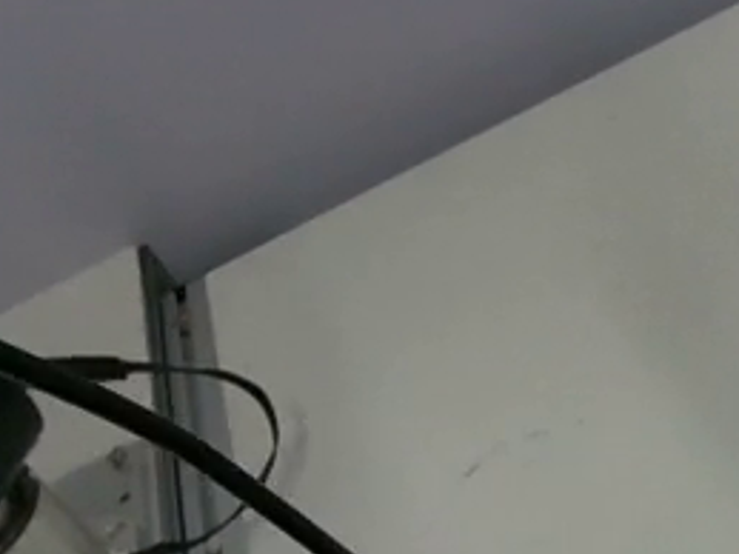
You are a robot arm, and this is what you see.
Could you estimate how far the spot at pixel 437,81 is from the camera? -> About 0.743 m.
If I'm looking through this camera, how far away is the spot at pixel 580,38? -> About 0.743 m.
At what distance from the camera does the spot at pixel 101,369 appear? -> About 0.601 m.
